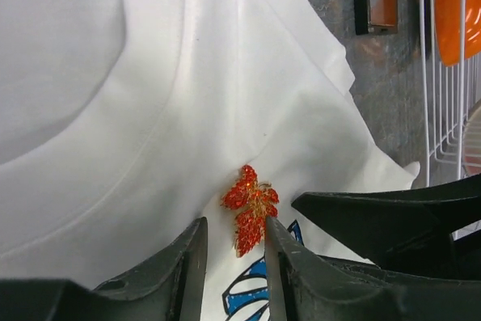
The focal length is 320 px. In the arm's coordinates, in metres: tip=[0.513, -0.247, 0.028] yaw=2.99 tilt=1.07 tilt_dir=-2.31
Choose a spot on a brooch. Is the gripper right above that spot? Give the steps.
Brooch: pixel (251, 196)
Spot straight below the gripper: (220, 222)
Offset right in the picture ≈ 0.017 m
Offset up in the picture ≈ 0.012 m
Picture right, in the arm's axes = (cos(yaw), sin(yaw)) = (cos(2.99), sin(2.99)) = (-0.989, 0.151)
Picture up, in the arm's axes = (-sin(yaw), cos(yaw)) = (-0.151, -0.989)
Move = offset right × picture right + offset up × picture up = 0.017 × (-0.989, 0.151) + 0.012 × (-0.151, -0.989) = (-0.019, -0.009) m
Target = tip + move = (0.513, -0.247) + (-0.019, -0.009) = (0.494, -0.256) m
Distance to move = √((-0.019)² + (-0.009)²) = 0.021 m
Lined up (within 0.02 m)? 0.021 ≥ 0.02, so no
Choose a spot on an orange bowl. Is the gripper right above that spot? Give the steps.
Orange bowl: pixel (448, 47)
Spot straight below the gripper: (220, 222)
Offset right in the picture ≈ 0.295 m
Offset up in the picture ≈ 0.153 m
Picture right, in the arm's axes = (cos(yaw), sin(yaw)) = (cos(2.99), sin(2.99)) = (-0.989, 0.151)
Picture up, in the arm's axes = (-sin(yaw), cos(yaw)) = (-0.151, -0.989)
Move = offset right × picture right + offset up × picture up = 0.295 × (-0.989, 0.151) + 0.153 × (-0.151, -0.989) = (-0.315, -0.107) m
Target = tip + move = (0.513, -0.247) + (-0.315, -0.107) = (0.198, -0.354) m
Distance to move = √((-0.315)² + (-0.107)²) = 0.333 m
Lined up (within 0.02 m)? 0.333 ≥ 0.02, so no
